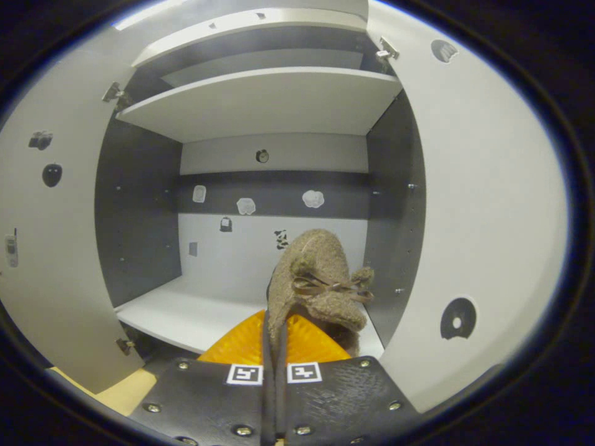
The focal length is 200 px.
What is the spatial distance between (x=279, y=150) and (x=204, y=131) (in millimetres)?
187

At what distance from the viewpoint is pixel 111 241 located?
24.1 cm

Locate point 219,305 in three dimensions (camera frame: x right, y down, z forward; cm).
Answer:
(-16.0, 19.8, 36.5)

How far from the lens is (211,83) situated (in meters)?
0.198

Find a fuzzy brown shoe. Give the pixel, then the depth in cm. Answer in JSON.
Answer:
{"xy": [312, 282], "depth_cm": 13.0}

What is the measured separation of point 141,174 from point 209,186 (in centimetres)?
17.6

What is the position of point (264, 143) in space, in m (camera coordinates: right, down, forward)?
(-0.073, -0.218, 0.440)

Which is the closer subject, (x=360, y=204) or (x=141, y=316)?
(x=141, y=316)

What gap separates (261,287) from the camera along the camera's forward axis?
46.5 cm

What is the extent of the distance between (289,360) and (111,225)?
37.7cm

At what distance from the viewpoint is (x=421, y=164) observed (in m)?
0.203

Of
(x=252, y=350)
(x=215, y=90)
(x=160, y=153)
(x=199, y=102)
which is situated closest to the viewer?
(x=252, y=350)

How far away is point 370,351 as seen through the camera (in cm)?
22.6

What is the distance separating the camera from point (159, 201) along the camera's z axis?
1.276 ft

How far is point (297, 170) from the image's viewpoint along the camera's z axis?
43.9 centimetres

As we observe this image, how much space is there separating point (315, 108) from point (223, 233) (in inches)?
14.84

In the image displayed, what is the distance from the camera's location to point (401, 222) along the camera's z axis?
26.7 centimetres
